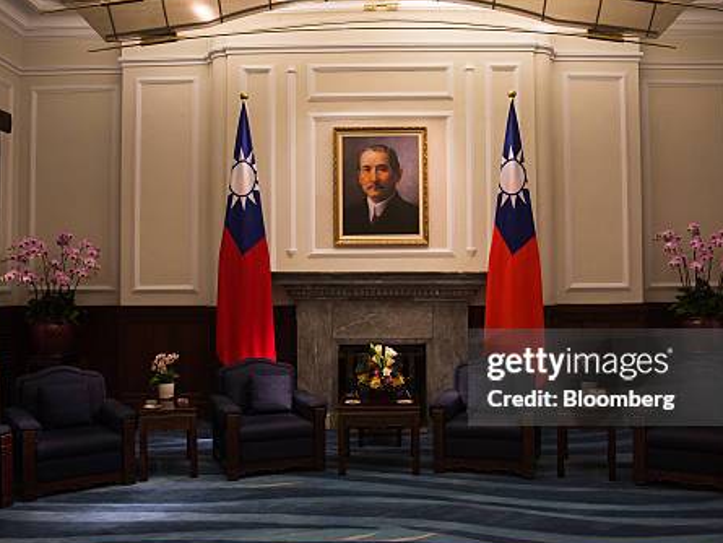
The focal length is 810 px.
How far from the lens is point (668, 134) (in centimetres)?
859

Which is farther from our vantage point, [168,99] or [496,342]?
[168,99]

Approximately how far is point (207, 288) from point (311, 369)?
140 cm

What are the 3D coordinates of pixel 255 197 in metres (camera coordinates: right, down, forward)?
(-1.00, -0.70, 7.69)

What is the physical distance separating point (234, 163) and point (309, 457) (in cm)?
303

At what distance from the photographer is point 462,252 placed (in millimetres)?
8253

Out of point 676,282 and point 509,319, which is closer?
point 509,319

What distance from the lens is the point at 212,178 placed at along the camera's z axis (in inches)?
332

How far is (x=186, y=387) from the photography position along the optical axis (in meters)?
8.53

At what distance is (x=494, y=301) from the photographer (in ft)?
23.7

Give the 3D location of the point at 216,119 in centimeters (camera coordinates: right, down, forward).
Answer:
(-149, -157, 838)

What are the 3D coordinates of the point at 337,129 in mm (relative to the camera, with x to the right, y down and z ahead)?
(-250, -1463, 8334)

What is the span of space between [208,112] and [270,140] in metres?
0.77

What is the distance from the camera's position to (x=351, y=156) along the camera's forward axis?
8349 millimetres

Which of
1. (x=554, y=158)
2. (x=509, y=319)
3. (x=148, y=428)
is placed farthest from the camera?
(x=554, y=158)

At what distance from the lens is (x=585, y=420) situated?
7832mm

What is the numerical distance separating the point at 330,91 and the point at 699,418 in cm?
475

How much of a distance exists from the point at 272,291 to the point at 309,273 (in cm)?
46

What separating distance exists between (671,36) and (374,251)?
13.0 ft

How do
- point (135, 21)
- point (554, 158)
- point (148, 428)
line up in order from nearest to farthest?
1. point (135, 21)
2. point (148, 428)
3. point (554, 158)

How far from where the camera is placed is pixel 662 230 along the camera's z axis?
338 inches

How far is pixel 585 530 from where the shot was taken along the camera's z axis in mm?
4662

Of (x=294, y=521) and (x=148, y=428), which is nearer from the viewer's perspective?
(x=294, y=521)
